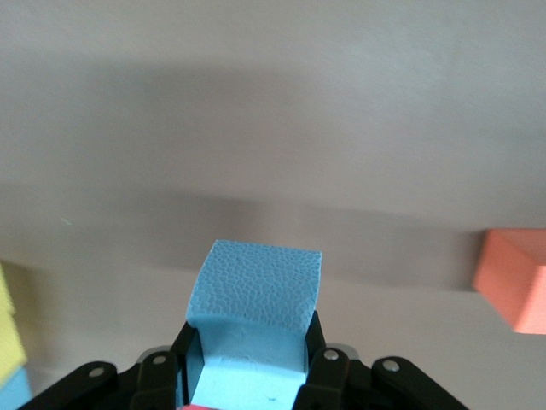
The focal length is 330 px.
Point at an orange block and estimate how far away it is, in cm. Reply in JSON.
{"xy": [510, 275], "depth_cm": 25.9}
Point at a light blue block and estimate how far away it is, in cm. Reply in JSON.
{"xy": [15, 393], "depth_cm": 35.6}
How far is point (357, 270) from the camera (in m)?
0.302
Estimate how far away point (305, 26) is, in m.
0.230
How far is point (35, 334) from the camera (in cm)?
34.5
